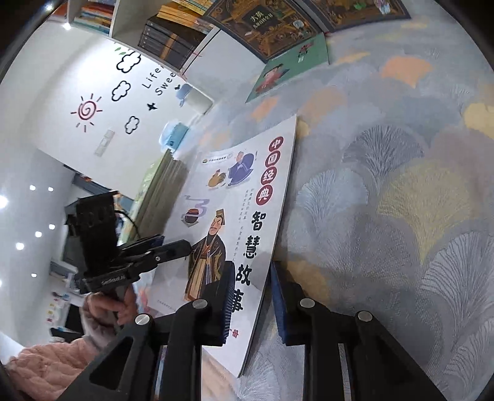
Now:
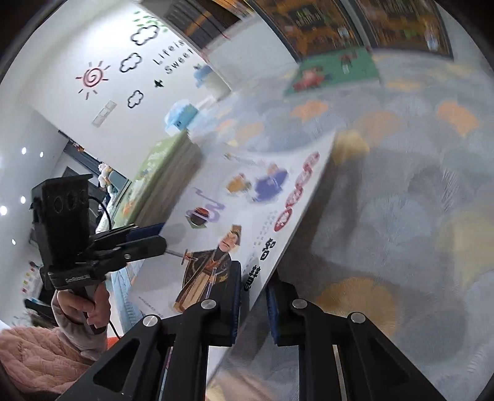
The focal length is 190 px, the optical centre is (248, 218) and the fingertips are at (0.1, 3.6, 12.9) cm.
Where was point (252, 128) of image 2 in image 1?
[222, 136]
